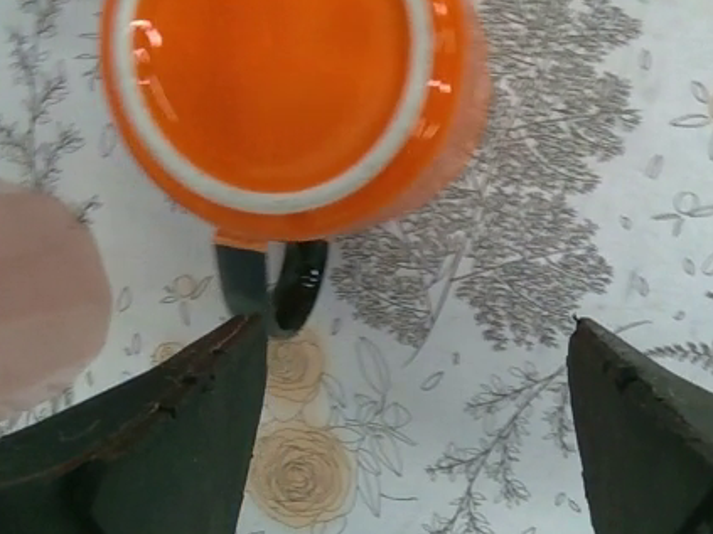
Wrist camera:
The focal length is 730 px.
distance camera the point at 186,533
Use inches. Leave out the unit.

4.1

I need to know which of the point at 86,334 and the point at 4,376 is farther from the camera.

point at 86,334

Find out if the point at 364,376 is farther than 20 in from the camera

No

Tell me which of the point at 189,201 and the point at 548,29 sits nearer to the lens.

point at 189,201

